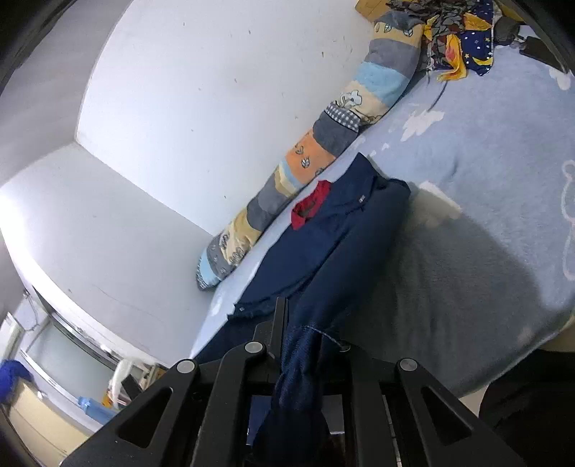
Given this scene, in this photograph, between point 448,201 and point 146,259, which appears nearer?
point 448,201

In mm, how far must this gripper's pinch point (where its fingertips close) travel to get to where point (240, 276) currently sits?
862

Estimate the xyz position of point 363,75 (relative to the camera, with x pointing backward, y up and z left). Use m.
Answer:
(-0.570, 0.592, -0.252)

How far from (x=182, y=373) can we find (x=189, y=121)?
1.464m

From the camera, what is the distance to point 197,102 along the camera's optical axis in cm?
104.6

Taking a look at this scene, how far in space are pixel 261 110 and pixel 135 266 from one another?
3.757 ft

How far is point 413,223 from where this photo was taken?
0.274 metres

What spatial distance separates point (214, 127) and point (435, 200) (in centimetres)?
129.2

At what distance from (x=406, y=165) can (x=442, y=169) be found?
3.72 inches

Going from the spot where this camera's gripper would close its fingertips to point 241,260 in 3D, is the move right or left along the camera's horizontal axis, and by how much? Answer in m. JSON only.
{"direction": "left", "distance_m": 0.247}

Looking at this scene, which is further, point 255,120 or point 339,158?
point 255,120

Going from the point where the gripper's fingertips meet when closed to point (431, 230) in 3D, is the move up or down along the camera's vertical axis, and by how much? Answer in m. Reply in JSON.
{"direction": "up", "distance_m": 0.057}

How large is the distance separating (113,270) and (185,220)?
0.712 metres

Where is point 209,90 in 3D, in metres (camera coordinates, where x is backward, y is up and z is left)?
(-1.002, 0.913, 0.478)

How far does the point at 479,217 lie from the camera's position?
0.592 ft

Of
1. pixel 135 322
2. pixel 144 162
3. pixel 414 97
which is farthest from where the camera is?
pixel 144 162

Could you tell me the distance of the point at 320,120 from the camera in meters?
0.708

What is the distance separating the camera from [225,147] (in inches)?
48.52

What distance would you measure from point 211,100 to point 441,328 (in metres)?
1.420

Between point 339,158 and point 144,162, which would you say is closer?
point 339,158

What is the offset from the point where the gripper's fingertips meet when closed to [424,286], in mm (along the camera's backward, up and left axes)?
(-80, -7, -145)

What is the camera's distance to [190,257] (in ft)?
4.495

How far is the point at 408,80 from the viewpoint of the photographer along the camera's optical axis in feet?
1.523

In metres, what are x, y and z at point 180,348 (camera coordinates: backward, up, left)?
(-0.952, -0.518, 0.566)

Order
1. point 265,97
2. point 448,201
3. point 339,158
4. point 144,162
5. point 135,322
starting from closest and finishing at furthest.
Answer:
point 448,201 → point 339,158 → point 135,322 → point 265,97 → point 144,162

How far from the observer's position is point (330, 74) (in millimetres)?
932

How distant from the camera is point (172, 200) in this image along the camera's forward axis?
57.75 inches
